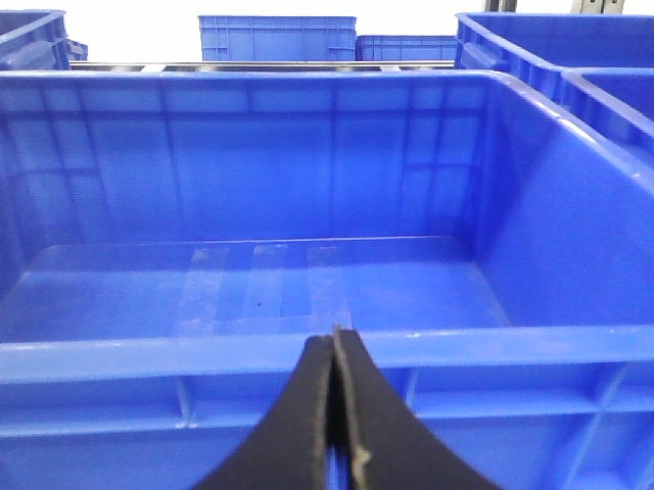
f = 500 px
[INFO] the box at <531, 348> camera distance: 5.8 inches
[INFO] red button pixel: red button not visible
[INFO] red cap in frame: no
